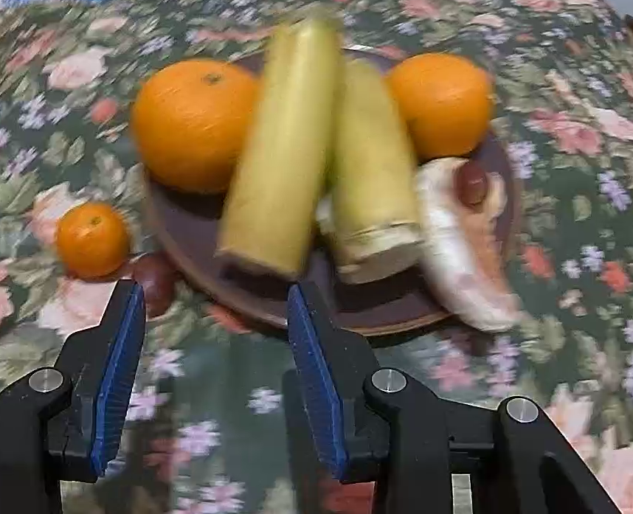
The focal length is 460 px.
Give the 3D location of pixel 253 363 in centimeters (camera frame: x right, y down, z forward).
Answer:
(-2.3, 4.1, 17.2)

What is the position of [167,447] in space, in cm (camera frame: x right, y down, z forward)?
(-4.8, 6.9, 14.6)

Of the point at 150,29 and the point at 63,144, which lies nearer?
the point at 63,144

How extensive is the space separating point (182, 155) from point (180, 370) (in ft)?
0.288

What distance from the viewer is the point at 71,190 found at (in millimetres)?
207

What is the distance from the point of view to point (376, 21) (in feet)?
1.287

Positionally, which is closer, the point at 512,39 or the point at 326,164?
the point at 326,164

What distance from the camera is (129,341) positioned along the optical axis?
96 mm

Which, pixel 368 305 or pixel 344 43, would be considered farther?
pixel 344 43

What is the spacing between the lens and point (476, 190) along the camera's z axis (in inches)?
7.62

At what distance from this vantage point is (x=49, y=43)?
0.272m

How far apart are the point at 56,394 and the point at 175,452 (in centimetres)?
8.6

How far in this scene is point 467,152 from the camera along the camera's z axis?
8.96 inches

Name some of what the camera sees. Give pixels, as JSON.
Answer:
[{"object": "dark brown fruit", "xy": [153, 279]}]

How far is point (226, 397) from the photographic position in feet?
0.532

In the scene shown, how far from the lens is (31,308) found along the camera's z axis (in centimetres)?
16.7

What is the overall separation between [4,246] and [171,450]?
12.8 centimetres

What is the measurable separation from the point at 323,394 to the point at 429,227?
0.346 ft
